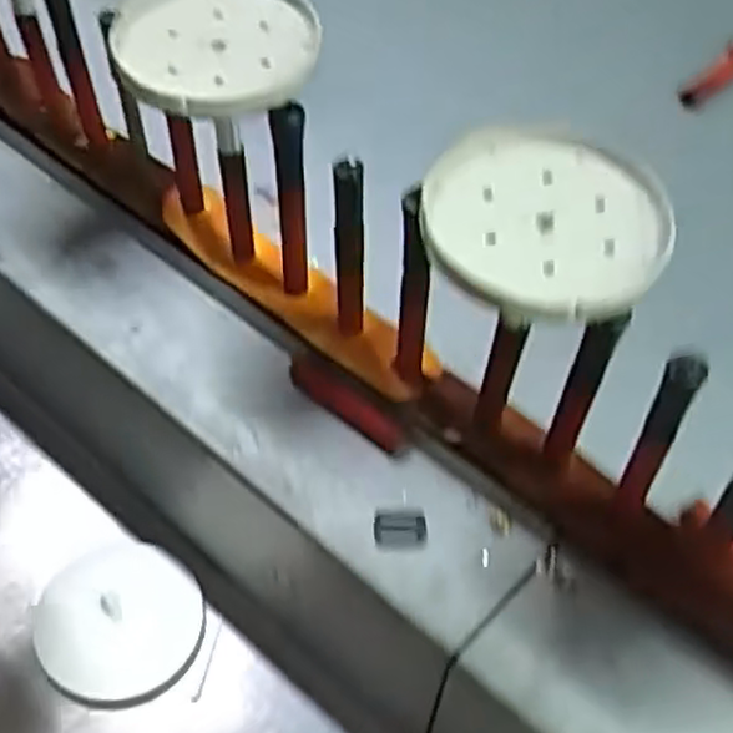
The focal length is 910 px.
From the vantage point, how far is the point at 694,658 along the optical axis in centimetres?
47.9

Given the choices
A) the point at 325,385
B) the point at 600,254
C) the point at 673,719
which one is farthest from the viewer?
the point at 325,385

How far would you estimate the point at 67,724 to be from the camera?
62.7cm

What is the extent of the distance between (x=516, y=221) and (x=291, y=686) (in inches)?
15.78

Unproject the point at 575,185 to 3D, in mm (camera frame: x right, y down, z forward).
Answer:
(97, -83, 438)

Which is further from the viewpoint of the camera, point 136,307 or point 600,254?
point 136,307

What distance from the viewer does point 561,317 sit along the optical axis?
0.390 meters

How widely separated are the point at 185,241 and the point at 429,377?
8.36 inches

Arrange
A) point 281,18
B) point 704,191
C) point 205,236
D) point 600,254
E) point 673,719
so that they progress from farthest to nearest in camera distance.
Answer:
point 704,191 > point 205,236 > point 281,18 > point 673,719 > point 600,254

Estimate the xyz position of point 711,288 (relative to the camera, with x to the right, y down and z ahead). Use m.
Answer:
(0.301, -0.066, 0.814)

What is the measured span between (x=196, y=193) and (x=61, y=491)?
11.11 inches

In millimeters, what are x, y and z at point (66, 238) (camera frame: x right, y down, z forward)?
(-220, -93, 673)

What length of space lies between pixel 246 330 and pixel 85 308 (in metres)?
0.114

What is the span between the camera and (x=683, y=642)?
1.590ft

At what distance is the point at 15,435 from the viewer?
0.780 metres

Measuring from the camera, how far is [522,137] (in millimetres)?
453

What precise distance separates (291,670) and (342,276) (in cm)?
30.2

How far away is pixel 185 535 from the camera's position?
0.726 metres

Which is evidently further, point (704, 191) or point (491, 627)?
point (704, 191)

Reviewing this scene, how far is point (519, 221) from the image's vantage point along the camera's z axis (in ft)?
1.387

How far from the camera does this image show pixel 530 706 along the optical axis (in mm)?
476

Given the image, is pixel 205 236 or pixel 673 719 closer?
pixel 673 719

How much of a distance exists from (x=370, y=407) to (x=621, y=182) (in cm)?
21.6
